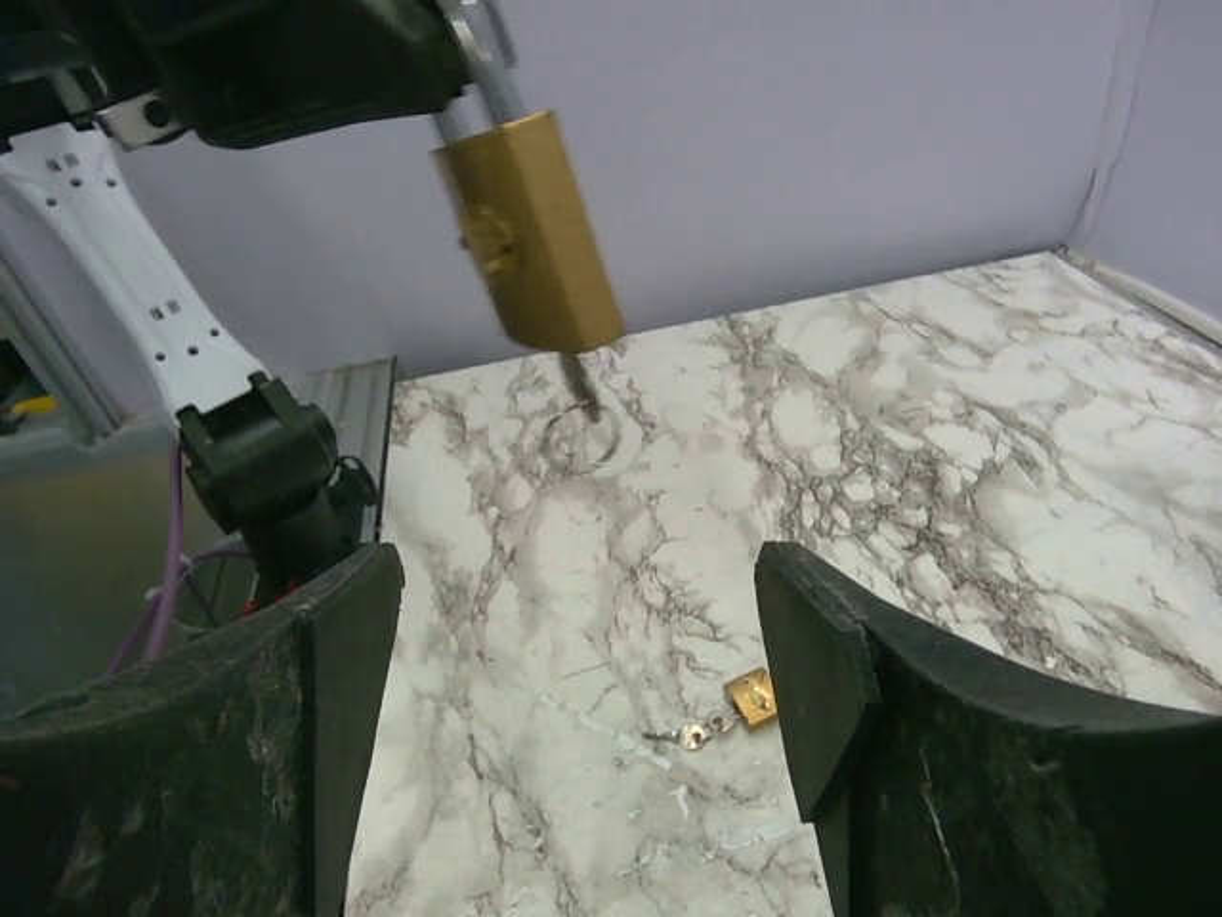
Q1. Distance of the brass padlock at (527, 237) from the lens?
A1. 136 mm

